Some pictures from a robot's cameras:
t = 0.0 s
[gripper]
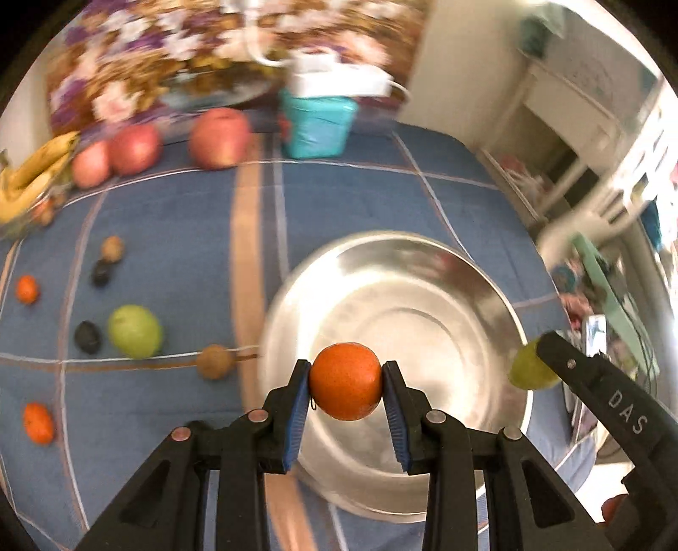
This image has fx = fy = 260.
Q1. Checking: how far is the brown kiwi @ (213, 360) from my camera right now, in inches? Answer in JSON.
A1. {"estimate_in": 6.3}

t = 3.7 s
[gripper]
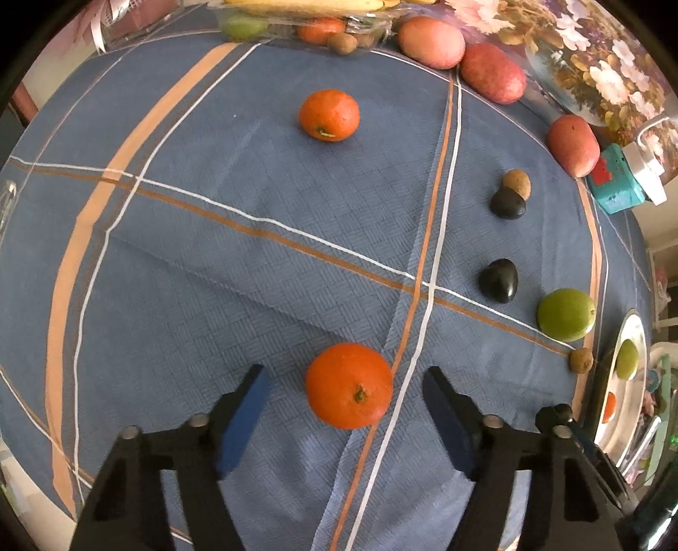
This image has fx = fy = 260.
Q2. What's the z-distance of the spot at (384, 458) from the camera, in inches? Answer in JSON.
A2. {"estimate_in": 4.9}

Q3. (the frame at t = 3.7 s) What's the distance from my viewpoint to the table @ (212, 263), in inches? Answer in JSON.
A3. {"estimate_in": 4.9}

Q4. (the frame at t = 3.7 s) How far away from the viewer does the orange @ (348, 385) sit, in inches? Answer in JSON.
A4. {"estimate_in": 3.9}

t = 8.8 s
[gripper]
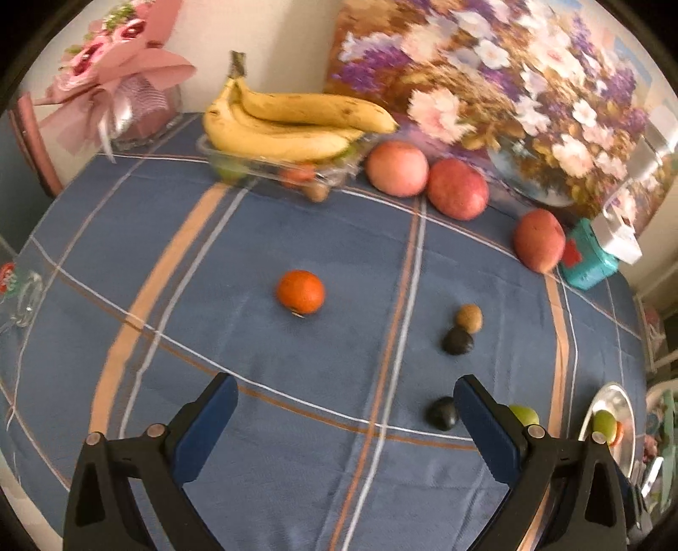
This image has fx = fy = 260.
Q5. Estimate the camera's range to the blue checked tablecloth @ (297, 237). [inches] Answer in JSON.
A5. {"estimate_in": 9.6}

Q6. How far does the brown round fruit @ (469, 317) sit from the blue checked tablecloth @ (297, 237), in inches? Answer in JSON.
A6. {"estimate_in": 7.0}

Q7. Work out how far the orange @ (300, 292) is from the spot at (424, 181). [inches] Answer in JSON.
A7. {"estimate_in": 7.8}

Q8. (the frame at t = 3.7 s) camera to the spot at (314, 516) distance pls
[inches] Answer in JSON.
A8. {"estimate_in": 4.4}

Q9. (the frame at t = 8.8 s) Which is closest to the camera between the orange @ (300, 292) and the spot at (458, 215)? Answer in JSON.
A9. {"estimate": "orange @ (300, 292)"}

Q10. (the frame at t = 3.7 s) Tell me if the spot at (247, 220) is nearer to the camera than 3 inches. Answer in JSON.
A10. {"estimate": false}

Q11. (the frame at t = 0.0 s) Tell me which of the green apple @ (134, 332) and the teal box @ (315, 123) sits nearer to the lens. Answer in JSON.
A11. {"estimate": "green apple"}

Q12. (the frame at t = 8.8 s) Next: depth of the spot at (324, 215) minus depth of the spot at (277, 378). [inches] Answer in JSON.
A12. {"estimate_in": 3.0}

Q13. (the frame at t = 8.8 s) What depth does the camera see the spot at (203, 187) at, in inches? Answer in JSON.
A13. {"estimate_in": 10.3}

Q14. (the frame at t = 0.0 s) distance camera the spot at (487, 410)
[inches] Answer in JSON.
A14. {"estimate_in": 7.9}

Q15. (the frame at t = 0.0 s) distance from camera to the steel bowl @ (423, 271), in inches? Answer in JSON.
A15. {"estimate_in": 9.5}

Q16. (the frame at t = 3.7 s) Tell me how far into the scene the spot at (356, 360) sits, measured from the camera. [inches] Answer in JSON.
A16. {"estimate_in": 4.1}

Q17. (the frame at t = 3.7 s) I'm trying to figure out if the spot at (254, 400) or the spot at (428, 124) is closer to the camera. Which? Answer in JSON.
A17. {"estimate": "spot at (254, 400)"}

